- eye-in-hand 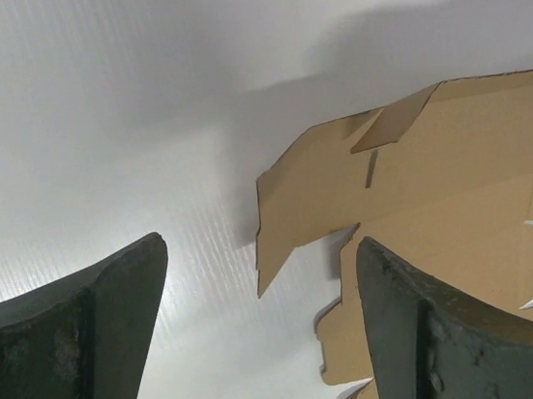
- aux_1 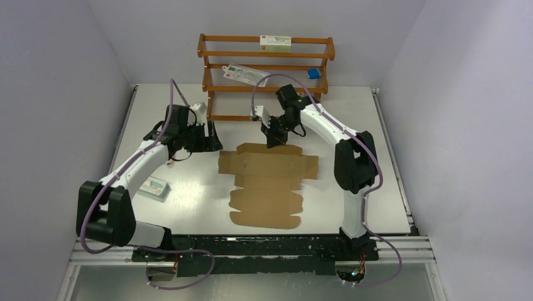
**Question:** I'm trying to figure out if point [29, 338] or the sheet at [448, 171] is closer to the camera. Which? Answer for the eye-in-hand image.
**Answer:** Point [29, 338]

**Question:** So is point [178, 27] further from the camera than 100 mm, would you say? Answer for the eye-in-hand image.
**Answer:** Yes

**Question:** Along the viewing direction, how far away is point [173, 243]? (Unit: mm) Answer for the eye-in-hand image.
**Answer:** 255 mm

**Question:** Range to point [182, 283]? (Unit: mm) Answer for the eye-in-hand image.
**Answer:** 263 mm

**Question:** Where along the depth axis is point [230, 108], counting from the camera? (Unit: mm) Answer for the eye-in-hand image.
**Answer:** 249 mm

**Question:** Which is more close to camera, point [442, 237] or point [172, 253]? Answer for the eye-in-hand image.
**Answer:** Point [172, 253]

